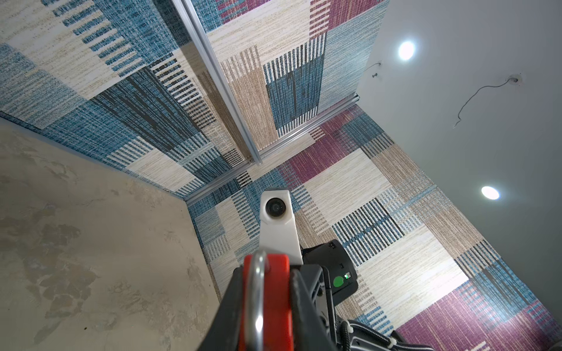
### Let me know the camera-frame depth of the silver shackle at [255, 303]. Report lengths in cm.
8.0 cm.

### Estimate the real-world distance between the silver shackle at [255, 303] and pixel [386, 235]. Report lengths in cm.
82.6 cm.

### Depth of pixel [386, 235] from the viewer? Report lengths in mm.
747 mm.

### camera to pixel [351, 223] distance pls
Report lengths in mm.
785 mm.

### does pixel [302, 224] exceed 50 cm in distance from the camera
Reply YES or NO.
YES.

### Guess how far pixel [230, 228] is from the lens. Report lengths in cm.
87.2 cm.

